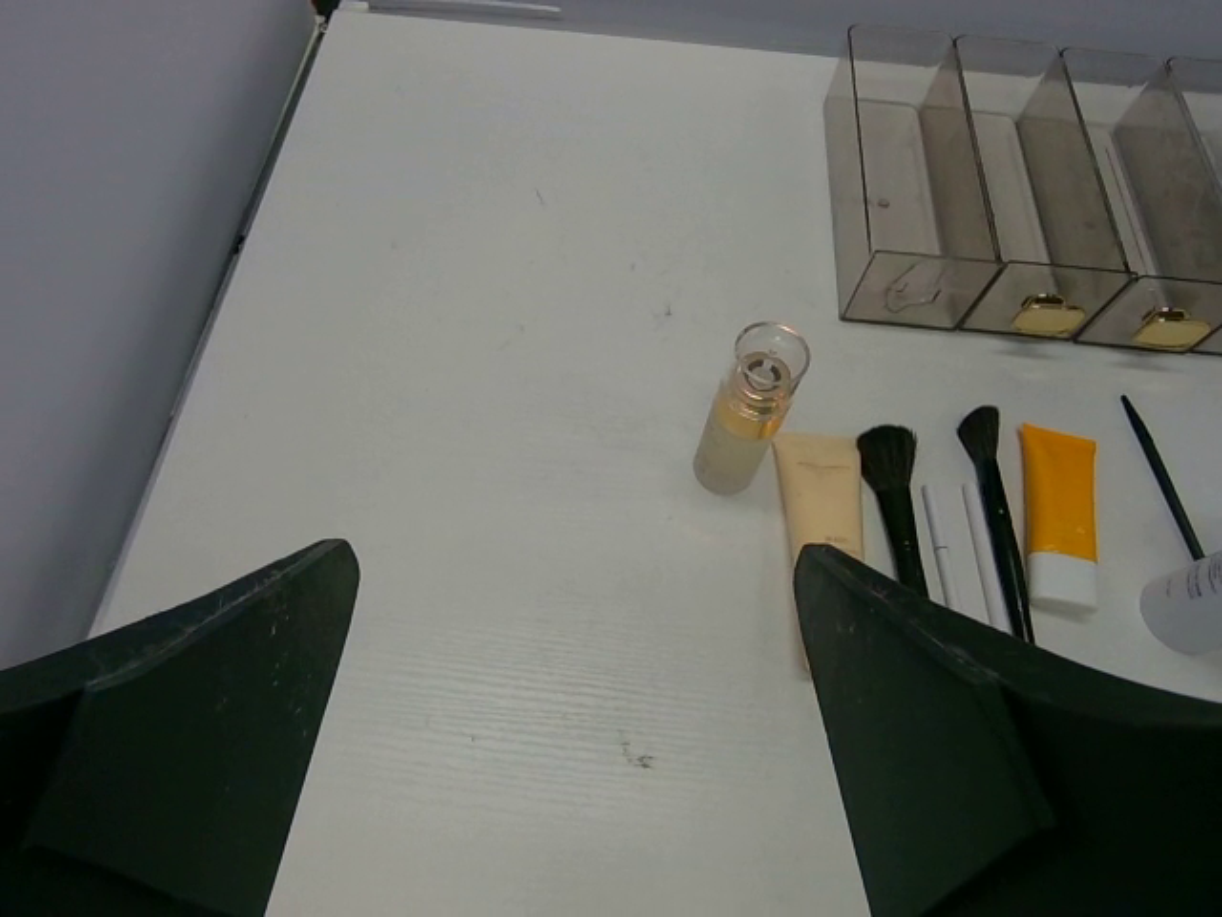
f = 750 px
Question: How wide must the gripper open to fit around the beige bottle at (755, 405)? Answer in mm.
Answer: Around 36 millimeters.

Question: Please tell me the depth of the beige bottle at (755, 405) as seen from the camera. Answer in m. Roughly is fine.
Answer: Around 0.35 meters.

